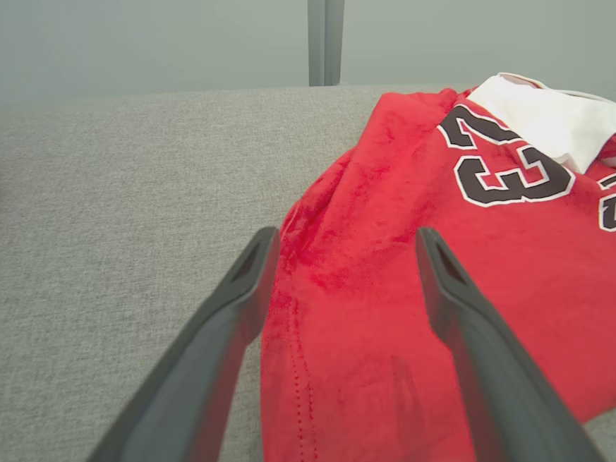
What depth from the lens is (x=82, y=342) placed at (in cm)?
16.2

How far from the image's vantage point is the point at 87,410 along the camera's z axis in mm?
143

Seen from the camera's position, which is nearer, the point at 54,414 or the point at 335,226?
the point at 54,414

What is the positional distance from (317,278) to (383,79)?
2.235ft

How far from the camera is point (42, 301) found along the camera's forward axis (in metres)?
0.176

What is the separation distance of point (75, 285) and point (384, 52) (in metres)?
0.706

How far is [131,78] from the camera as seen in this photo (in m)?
0.640

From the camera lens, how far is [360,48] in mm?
682

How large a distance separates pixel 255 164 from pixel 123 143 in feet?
0.369

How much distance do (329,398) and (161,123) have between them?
10.62 inches

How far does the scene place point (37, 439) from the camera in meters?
0.136

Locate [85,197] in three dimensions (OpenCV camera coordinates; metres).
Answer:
(-0.144, -0.022, 0.231)

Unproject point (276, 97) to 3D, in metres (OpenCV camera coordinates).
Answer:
(-0.033, -0.141, 0.363)

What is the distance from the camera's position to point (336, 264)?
0.184m

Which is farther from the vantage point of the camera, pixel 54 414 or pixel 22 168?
pixel 22 168

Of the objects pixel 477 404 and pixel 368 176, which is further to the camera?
pixel 368 176

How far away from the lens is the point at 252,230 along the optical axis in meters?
0.208

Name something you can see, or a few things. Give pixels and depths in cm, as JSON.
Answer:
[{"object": "red hem", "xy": [336, 343], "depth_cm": 15.3}]
